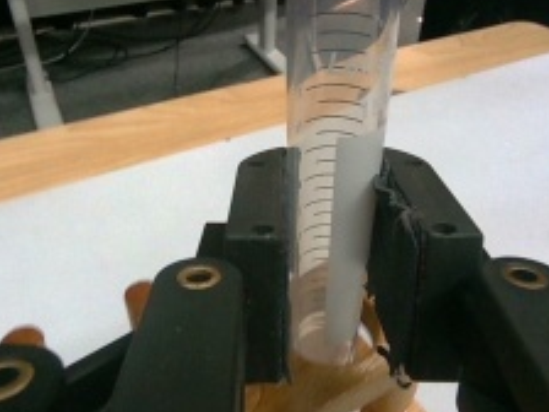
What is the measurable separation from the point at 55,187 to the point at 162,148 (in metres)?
0.084

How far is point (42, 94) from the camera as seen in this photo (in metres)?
1.515

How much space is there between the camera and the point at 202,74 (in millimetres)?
1711

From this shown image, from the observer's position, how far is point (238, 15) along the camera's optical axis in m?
2.101

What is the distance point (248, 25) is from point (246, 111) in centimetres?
175.5

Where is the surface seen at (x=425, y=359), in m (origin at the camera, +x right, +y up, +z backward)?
(0.020, -0.020, -0.071)

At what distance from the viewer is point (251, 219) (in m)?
0.071

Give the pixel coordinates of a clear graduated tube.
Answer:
[336, 128]

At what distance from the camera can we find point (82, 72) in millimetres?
1703

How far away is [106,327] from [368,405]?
116 mm

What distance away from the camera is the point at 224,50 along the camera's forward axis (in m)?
1.865

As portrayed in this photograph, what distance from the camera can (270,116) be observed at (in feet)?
1.286

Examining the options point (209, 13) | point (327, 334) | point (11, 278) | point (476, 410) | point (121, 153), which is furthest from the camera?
point (209, 13)

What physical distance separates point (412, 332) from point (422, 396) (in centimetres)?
14.8

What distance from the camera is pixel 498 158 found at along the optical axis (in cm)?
32.4

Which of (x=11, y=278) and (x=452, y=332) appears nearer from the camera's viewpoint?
(x=452, y=332)

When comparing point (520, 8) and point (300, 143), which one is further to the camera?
point (520, 8)

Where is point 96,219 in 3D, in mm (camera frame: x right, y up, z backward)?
(-91, -7, -274)

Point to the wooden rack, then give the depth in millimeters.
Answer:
(324, 398), 107 millimeters
